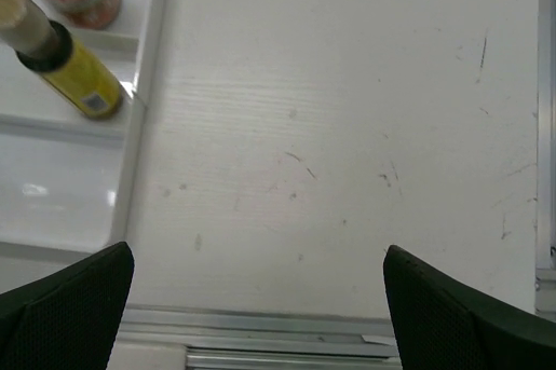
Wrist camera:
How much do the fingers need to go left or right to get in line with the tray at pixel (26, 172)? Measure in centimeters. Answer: 21 centimeters to the left
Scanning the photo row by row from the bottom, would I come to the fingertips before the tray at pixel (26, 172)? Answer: yes
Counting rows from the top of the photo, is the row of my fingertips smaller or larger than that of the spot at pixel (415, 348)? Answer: smaller
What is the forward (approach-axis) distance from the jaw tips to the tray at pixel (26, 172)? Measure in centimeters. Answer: 18 centimeters
